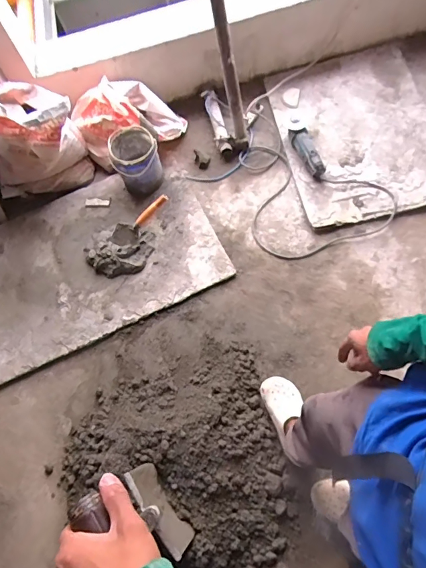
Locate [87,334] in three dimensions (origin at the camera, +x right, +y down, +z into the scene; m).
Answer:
(-0.429, 0.173, 1.398)

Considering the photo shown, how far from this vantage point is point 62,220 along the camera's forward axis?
1.58 m

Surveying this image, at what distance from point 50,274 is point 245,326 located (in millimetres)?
735

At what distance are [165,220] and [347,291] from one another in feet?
2.31

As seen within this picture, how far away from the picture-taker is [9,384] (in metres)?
1.36

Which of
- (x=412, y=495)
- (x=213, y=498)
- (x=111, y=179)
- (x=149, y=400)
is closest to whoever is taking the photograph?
(x=412, y=495)

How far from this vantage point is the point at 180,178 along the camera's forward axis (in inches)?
64.06

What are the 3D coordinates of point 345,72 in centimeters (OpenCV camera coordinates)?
(55.9, -88.8, 172.1)

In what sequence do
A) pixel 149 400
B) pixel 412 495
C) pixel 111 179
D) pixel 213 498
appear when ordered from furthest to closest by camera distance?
pixel 111 179, pixel 149 400, pixel 213 498, pixel 412 495

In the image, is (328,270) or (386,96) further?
(386,96)

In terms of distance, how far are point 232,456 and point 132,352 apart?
46.6 centimetres

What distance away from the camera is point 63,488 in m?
1.22

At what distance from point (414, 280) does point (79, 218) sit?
123.2cm

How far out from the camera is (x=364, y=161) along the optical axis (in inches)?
62.31

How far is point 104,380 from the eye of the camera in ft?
4.41

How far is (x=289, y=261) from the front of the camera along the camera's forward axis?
4.763 feet

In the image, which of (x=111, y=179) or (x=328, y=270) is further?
(x=111, y=179)

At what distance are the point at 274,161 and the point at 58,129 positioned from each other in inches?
31.86

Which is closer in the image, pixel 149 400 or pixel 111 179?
pixel 149 400

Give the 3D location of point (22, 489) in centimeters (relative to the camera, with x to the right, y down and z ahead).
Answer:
(-57.6, 62.3, 123.8)

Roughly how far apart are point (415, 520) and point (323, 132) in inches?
60.32

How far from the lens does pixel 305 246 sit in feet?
4.83

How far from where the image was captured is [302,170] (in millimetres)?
1581
